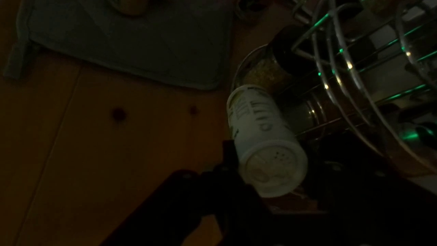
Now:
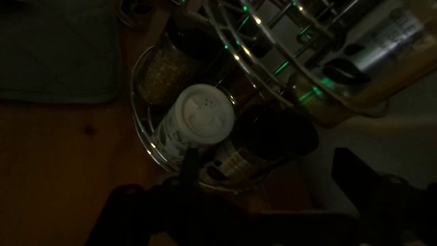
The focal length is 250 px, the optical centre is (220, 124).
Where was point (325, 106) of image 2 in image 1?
[403, 157]
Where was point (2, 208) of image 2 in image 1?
[131, 156]
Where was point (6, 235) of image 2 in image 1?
[131, 175]
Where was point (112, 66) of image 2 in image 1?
[220, 59]
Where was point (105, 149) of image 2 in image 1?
[201, 129]
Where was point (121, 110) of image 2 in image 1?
[219, 98]
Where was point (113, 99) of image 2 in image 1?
[215, 88]
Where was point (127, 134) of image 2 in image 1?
[220, 120]
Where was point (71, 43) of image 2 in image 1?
[193, 35]
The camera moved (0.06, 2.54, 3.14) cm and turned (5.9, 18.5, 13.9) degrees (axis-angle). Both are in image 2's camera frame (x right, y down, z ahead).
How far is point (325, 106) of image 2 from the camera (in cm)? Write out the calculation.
In image 1: (403, 157)
Lens distortion: small
With the camera's turn undone = (403, 157) rotated by (-5.9, -18.5, -13.9) degrees = (306, 146)
Shift in y = 146 − 106 = 40 px
Pixels from centre = 146 − 124 = 22 px
Depth = (focal length × move down − pixels from centre × move ahead) ÷ shift = (250 × 2.54 − 22 × 3.14) ÷ 40 = (635 − 69.08) ÷ 40 = 565.92 ÷ 40 = 14.1 cm
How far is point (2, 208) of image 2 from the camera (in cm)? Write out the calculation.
In image 1: (131, 156)
Lens distortion: small
With the camera's turn undone = (131, 156) rotated by (-5.9, -18.5, -13.9) degrees = (38, 228)
Shift in x = 38 − 2 = 36 px
Pixels from centre = 38 − 220 = -182 px
Depth = (focal length × move right − pixels from centre × move ahead) ÷ shift = (250 × 0.06 − (-182) × 3.14) ÷ 36 = (15 − (-571.48)) ÷ 36 = 586.48 ÷ 36 = 16.3 cm
